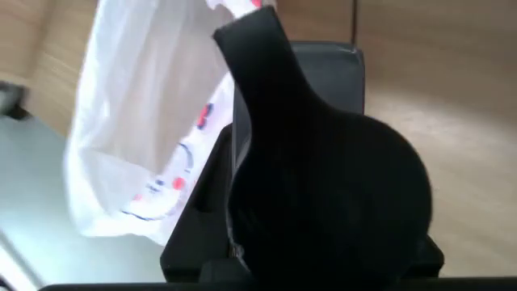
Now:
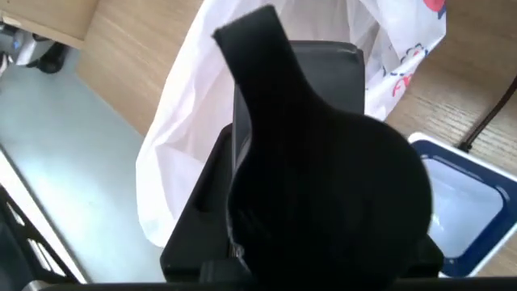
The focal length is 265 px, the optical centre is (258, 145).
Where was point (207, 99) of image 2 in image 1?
[123, 106]
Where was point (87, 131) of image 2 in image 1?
[61, 173]
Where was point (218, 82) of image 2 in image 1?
[133, 92]
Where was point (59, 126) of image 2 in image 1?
[31, 173]
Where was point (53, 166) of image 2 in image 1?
[28, 214]
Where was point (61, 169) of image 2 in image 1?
[37, 216]
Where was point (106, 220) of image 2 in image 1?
[87, 261]
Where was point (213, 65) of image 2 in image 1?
[120, 76]
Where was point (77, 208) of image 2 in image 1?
[56, 255]
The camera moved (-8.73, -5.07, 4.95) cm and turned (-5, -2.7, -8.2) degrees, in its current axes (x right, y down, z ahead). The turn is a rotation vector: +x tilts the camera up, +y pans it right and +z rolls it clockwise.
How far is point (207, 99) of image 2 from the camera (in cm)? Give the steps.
Same point in image 1: (123, 106)
Lens distortion: small
Corrected for the turn = (123, 106) rotated by (5, 2.7, 8.2) degrees = (144, 65)
Disparity in x = 144 − 207 = -63 px
Pixels from centre = 144 − 258 = -114 px
Depth = (focal length × move right − pixels from centre × move ahead) ÷ disparity = (265 × (-8.73) − (-114) × 4.95) ÷ (-63) = (-2313.45 − (-564.3)) ÷ (-63) = -1749.15 ÷ (-63) = 27.8 cm
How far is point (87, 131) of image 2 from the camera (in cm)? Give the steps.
Same point in image 1: (61, 173)
Lens distortion: small
Corrected for the turn = (61, 173) rotated by (5, 2.7, 8.2) degrees = (80, 123)
Disparity in y = 123 − 131 = -8 px, too small to triangulate
Depth ≈ 169.4 cm
